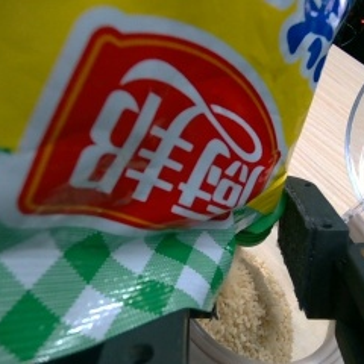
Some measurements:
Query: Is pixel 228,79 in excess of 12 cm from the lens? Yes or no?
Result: No
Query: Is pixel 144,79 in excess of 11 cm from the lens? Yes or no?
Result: No
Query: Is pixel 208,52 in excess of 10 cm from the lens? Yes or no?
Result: No
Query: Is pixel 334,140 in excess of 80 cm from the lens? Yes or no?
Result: No
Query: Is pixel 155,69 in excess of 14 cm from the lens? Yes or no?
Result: No
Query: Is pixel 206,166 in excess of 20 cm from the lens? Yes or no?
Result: No
